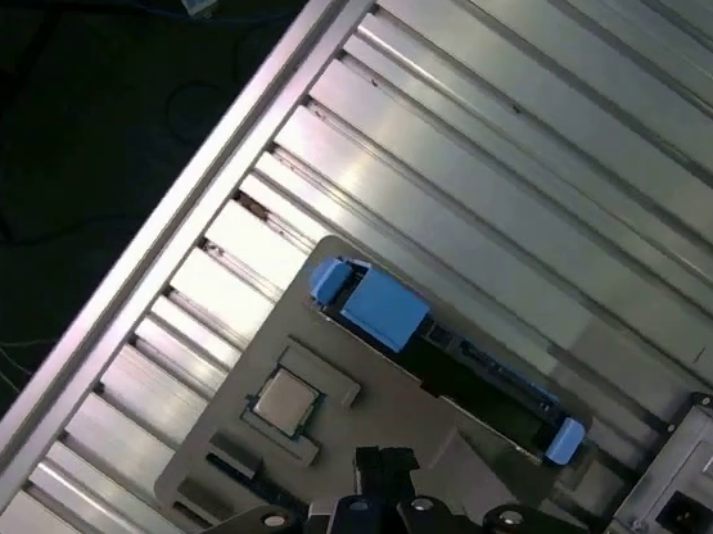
Operator: In three-dimensional space, how far apart are the small square chip at column 285, row 402 and pixel column 386, row 223? Give it in cm.
Robot: They're about 13.5 cm apart.
Operator: I need to know which of pixel column 61, row 146 and the small square chip at column 285, row 402 is farther from the camera.
Robot: The more distant is pixel column 61, row 146.
Operator: What's the straight distance from pixel column 384, row 283 over to pixel column 305, row 266? Give it in cm.
Robot: It comes to 15.9 cm.
